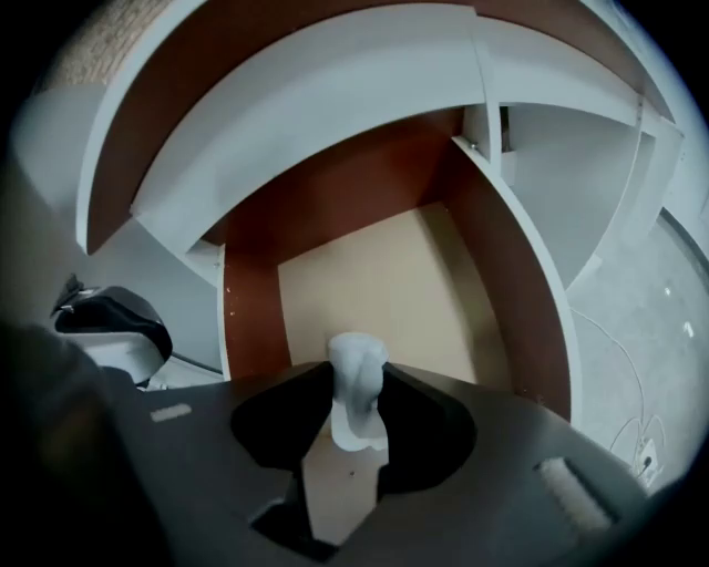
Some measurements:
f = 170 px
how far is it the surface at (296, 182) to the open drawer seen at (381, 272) 138 millimeters
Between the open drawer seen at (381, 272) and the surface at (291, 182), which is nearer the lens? the surface at (291, 182)
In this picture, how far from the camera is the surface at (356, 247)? 225 millimeters
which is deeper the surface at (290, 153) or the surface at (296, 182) the surface at (296, 182)
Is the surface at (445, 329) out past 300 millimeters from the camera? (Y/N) N
